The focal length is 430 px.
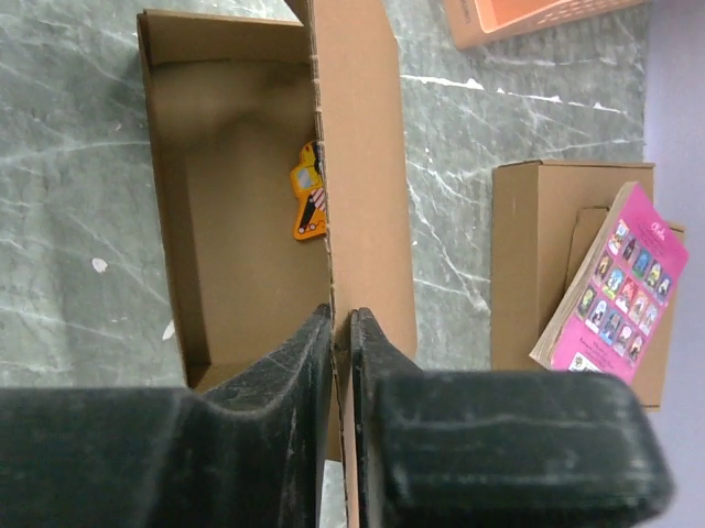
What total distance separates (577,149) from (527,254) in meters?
0.183

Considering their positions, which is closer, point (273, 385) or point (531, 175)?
point (273, 385)

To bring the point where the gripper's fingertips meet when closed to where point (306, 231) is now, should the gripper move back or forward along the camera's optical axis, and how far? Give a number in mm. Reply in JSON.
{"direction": "forward", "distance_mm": 221}

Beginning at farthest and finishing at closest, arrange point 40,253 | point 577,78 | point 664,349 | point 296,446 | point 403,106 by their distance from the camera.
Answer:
point 577,78 > point 664,349 > point 403,106 > point 40,253 > point 296,446

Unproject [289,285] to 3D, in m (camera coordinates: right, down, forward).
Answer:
(-0.063, 0.021, 0.379)

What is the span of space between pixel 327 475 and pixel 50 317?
0.272 metres

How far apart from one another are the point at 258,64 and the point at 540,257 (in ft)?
1.021

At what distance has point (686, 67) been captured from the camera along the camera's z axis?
543 millimetres

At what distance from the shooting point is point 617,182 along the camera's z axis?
18.13 inches

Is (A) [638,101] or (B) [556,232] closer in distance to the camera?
(B) [556,232]

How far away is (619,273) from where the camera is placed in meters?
0.412

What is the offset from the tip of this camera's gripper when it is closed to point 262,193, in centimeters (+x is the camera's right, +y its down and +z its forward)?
(-7.9, -7.4, 21.4)

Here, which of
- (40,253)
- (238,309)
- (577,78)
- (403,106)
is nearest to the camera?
(40,253)

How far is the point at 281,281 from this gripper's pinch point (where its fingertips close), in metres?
0.236

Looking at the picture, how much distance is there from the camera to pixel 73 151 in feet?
1.007

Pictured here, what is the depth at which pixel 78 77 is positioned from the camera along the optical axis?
1.002 feet

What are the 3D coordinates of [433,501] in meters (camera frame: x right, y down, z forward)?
(0.005, 0.016, 0.028)

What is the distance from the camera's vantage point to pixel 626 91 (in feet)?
1.807

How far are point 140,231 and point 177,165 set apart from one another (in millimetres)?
58

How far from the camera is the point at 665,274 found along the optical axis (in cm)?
44.3

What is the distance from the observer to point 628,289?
0.420m

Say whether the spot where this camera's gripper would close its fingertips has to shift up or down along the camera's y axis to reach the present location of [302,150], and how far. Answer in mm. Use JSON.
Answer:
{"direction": "up", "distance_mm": 108}

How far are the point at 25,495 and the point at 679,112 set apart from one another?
71.2 centimetres

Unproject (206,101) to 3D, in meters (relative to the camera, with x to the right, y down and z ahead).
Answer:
(-0.122, -0.126, 0.341)

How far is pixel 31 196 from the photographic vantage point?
299 mm

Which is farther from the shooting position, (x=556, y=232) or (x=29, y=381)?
(x=556, y=232)

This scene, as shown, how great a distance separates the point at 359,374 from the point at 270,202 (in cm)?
30.0
